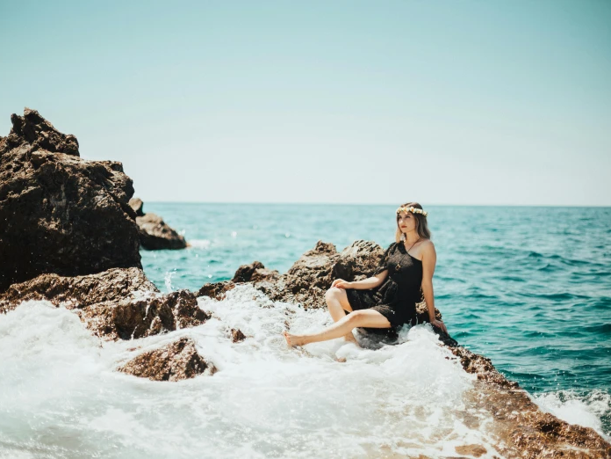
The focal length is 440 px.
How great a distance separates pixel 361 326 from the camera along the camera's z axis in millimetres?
6423

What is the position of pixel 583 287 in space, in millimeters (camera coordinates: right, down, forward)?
(8840, 1835, 14164)

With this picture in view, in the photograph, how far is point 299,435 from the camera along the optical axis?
13.6 feet

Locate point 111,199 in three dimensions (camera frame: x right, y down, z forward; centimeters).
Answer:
(-346, -54, 775)

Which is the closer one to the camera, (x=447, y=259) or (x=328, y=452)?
(x=328, y=452)

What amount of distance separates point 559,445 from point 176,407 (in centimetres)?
369

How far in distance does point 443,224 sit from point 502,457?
179 feet

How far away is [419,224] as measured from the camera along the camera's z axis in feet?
22.1

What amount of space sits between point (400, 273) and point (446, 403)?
7.16 feet

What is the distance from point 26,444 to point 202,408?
1.54 meters

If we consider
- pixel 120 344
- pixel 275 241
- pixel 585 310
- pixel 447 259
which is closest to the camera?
pixel 120 344

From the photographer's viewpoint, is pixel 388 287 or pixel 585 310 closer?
pixel 388 287

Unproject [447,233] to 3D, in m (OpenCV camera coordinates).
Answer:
(12.86, 0.37, 40.16)

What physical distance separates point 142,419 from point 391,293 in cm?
382

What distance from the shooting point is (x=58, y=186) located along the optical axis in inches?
292

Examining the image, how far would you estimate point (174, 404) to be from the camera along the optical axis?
178 inches

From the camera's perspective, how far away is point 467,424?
4453 millimetres

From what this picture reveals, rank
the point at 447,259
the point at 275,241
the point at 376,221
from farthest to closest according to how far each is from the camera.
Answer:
the point at 376,221 > the point at 275,241 > the point at 447,259

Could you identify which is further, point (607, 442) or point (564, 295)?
point (564, 295)

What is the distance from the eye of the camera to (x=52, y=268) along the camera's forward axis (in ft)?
24.0

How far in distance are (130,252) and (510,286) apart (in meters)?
12.3

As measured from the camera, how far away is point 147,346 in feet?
18.4

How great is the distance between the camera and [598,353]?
8.06 metres
